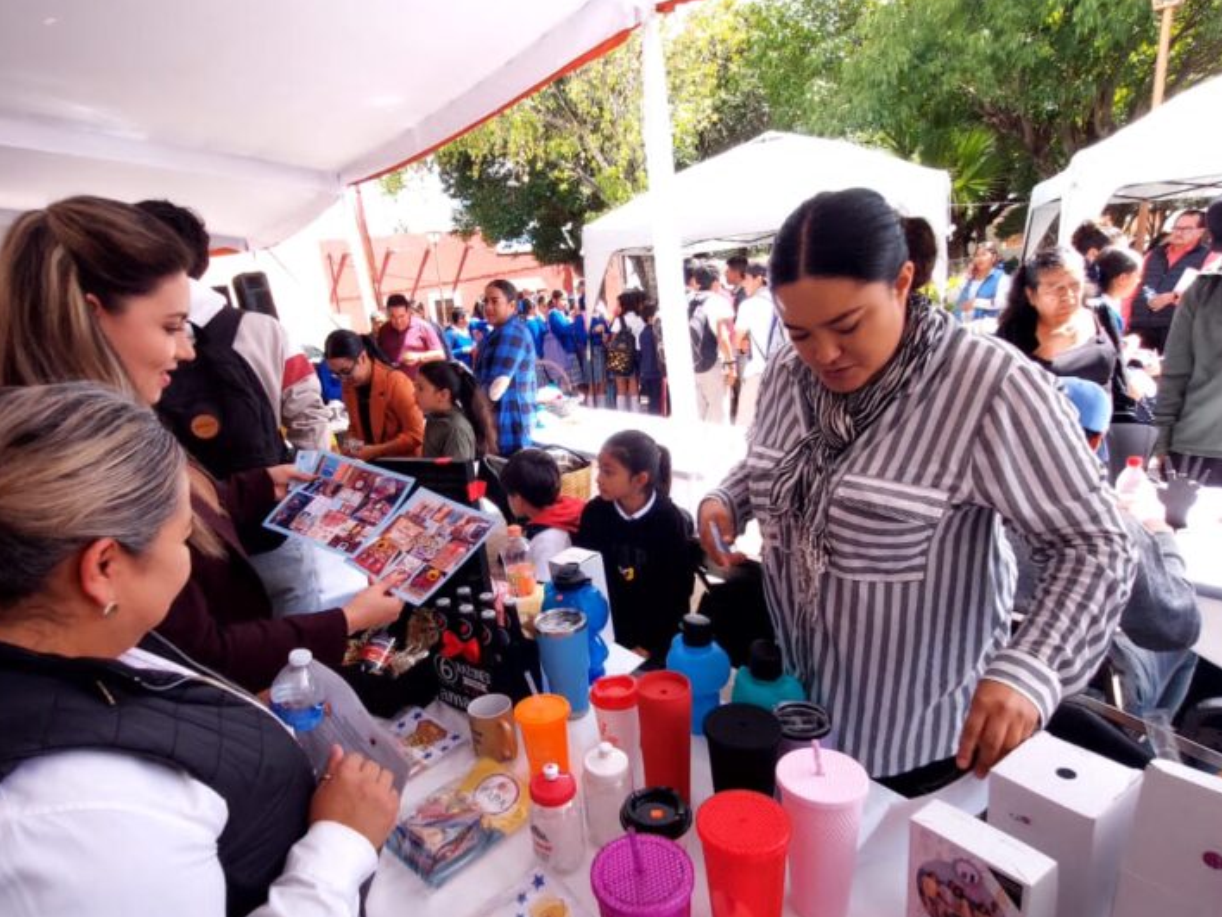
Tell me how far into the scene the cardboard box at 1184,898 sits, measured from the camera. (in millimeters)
667
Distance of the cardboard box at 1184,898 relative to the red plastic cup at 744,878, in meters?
0.339
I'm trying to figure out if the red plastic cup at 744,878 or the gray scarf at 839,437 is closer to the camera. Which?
red plastic cup
